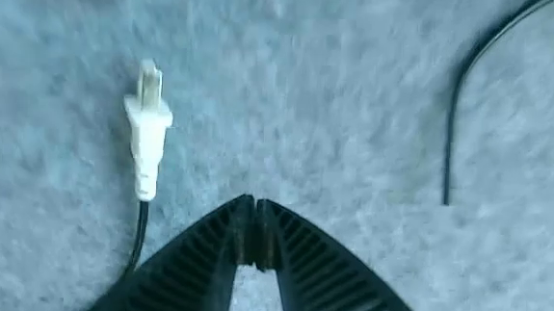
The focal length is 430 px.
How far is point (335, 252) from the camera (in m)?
0.103
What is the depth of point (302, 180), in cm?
18.9
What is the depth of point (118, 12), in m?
0.167
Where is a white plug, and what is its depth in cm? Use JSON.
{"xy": [149, 115], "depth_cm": 17.0}
